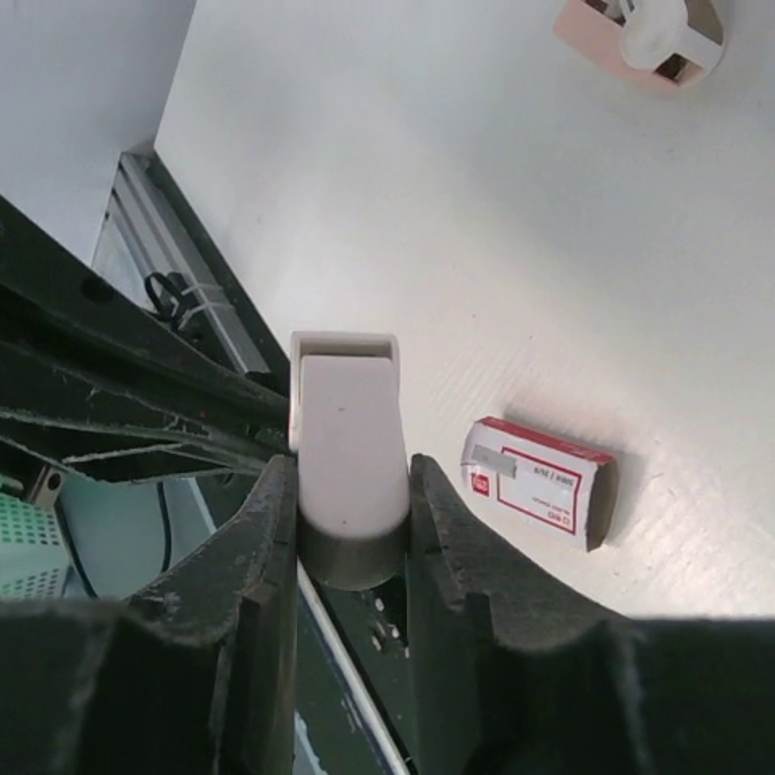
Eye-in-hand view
Would the gripper have to move left or right to meet the box at (544, 477)? right
3cm forward along the gripper axis — would that still leave it short of the box at (544, 477)? Reply YES or NO. YES
